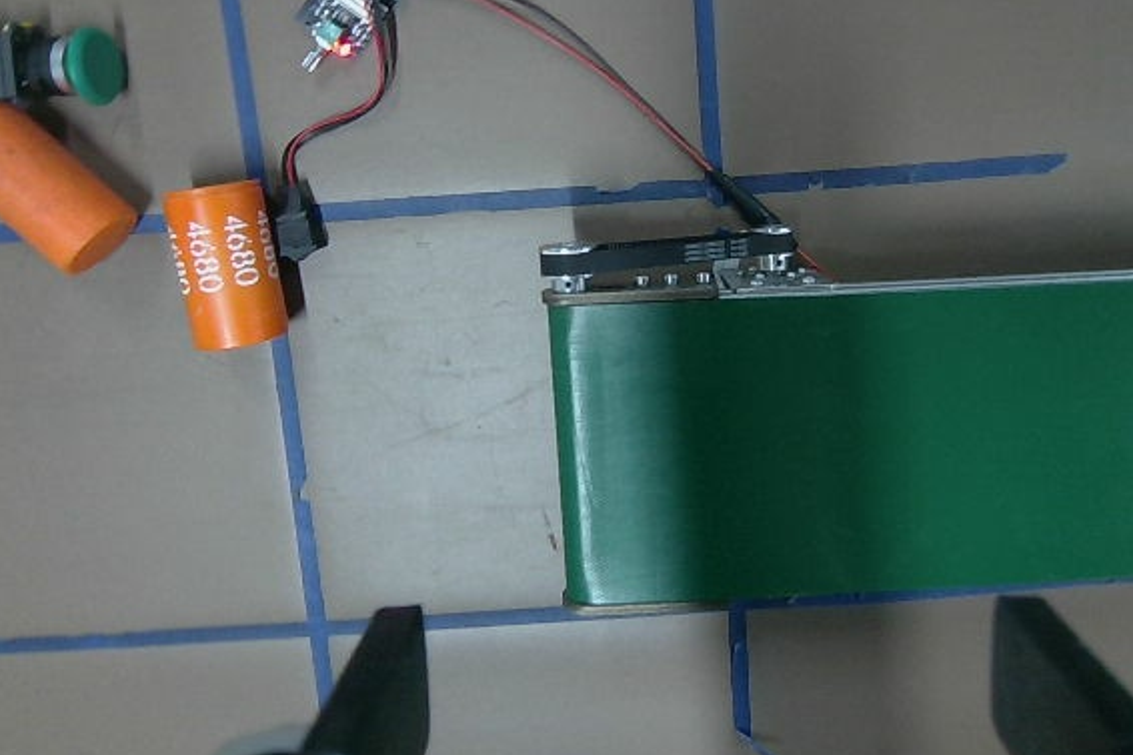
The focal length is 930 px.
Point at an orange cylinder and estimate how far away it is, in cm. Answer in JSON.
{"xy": [221, 233], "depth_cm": 44.8}
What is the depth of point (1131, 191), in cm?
49.6
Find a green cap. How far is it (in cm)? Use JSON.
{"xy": [93, 59], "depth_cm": 45.1}
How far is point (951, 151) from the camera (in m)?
0.489
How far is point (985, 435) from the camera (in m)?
0.443
